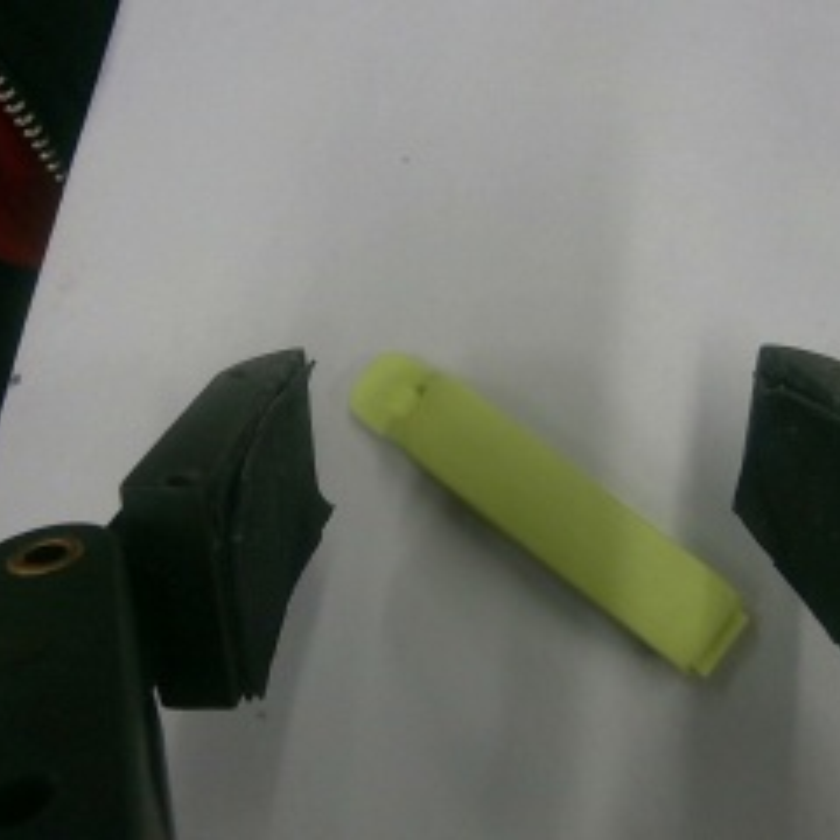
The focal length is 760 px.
the yellow-green clip maximum length:
7 cm
